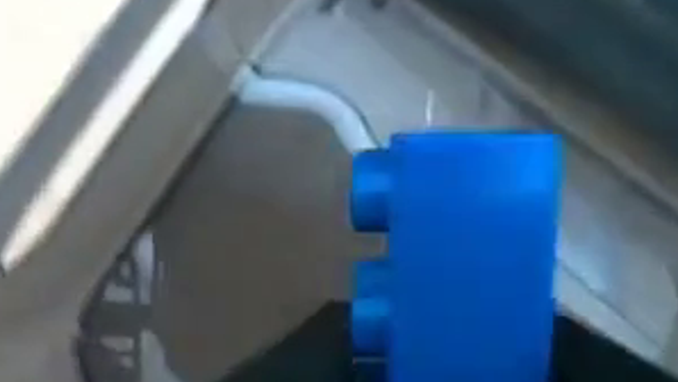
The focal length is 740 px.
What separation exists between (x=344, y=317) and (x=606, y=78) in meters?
0.105

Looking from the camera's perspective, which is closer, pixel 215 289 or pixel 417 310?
pixel 417 310

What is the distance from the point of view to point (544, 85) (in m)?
0.176

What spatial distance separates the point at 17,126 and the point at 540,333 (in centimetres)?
13.4

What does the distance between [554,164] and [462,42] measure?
100mm

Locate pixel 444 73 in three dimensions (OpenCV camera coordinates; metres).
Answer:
(0.026, -0.028, 0.176)

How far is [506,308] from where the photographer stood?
0.272ft

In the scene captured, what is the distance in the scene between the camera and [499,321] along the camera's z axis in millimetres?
83

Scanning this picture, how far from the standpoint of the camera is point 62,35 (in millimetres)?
172

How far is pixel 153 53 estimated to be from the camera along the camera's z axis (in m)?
0.173

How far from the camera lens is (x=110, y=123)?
0.563 feet

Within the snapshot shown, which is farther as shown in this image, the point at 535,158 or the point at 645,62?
the point at 645,62

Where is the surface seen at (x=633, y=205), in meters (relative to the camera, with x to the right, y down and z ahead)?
(0.074, 0.004, 0.181)

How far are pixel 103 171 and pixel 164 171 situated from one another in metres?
0.014

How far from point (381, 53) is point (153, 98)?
0.054 meters

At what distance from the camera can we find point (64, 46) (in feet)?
0.565

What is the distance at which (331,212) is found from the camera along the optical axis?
0.175 meters

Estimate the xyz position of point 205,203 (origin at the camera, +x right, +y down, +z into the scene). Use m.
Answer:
(-0.031, 0.003, 0.173)

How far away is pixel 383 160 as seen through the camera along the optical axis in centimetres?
8.6

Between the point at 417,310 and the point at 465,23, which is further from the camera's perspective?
the point at 465,23

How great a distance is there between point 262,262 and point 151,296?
0.027m
